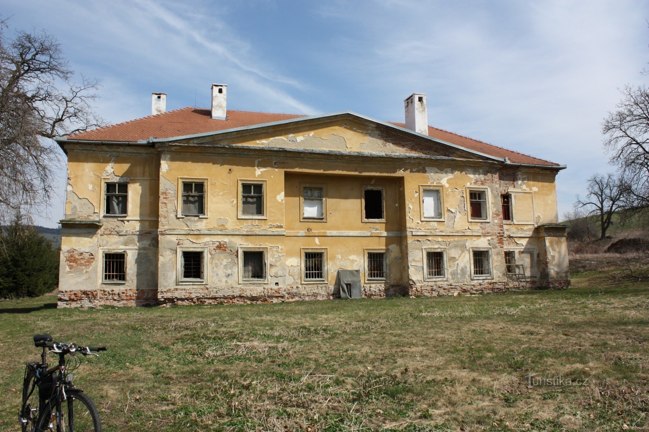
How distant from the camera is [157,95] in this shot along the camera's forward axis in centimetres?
2062

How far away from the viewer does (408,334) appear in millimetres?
9594

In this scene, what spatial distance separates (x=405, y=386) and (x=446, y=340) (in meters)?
2.97

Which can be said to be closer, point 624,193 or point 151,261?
point 151,261

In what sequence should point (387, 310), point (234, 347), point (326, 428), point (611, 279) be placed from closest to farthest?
point (326, 428) → point (234, 347) → point (387, 310) → point (611, 279)

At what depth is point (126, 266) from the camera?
16.6 m

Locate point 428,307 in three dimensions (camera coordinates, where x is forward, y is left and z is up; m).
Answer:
(14.41, -3.23, -2.85)

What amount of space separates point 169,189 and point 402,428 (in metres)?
13.8

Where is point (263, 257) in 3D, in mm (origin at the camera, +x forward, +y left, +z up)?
(17438, 2277, -1563)

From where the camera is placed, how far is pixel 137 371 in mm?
7156

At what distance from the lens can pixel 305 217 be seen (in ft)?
60.7

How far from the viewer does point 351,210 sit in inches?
750

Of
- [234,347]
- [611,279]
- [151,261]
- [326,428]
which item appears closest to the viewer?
[326,428]

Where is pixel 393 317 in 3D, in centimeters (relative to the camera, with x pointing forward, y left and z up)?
(1209, -179, -266)

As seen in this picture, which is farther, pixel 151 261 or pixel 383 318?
pixel 151 261

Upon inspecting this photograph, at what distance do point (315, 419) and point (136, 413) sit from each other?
2.09 m

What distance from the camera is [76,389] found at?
403 centimetres

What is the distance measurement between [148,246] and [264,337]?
9.12 metres

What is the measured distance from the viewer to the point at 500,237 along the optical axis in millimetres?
20250

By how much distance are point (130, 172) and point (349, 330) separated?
1104 cm

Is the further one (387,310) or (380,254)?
(380,254)

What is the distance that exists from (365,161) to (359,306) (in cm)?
630

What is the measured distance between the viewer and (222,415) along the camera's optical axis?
5281 millimetres
